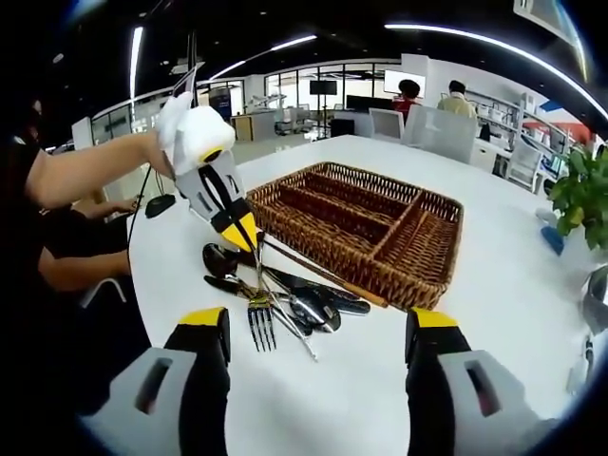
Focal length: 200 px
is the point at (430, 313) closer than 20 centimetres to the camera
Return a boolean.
True
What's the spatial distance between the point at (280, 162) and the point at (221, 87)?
627.6 centimetres
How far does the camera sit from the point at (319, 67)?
438.9 centimetres
